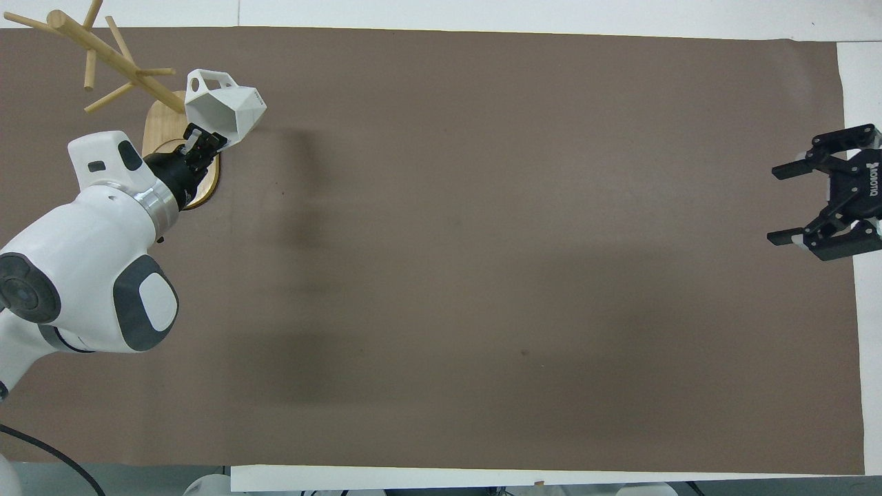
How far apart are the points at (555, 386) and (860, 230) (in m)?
0.501
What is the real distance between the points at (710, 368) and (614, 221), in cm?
31.2
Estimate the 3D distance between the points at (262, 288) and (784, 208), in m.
0.959
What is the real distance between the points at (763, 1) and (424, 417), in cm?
100.8
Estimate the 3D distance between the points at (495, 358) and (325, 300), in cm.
32.1
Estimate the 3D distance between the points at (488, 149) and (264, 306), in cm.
49.7
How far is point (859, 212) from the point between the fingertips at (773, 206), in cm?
9.5
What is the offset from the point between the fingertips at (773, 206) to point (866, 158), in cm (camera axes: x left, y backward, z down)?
-4.6, 7.4, -4.5
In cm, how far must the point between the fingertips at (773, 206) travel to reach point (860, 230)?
10.7
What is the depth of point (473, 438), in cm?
82.0
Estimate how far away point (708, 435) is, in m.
0.829
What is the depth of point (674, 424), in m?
0.826
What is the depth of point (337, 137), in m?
0.873
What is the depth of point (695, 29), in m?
0.889
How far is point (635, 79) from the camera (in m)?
0.882
